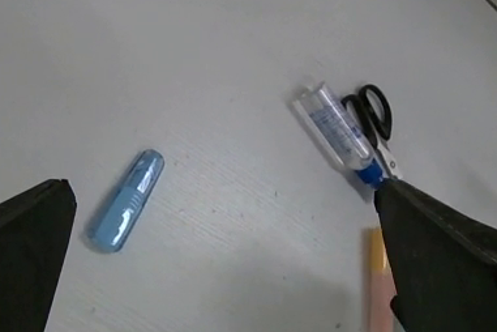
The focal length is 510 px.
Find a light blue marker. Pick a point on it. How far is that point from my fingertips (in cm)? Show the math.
Where the fingertips would meet: pixel (224, 190), depth ~ 14.9 cm
Light blue marker: pixel (120, 215), depth ~ 37.6 cm
Forward = object depth - fingertip depth = 37.6 - 14.9 = 22.7 cm
Right of the fingertips ~ -8.6 cm
Down from the fingertips ~ 4.3 cm
Distance = sqrt(forward**2 + right**2 + down**2) = sqrt(22.7**2 + (-8.6)**2 + 4.3**2) = 24.7 cm
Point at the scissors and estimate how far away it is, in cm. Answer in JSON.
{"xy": [361, 103], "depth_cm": 52.4}
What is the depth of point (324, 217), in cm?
47.9
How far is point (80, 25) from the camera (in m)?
0.409
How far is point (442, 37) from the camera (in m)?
0.627
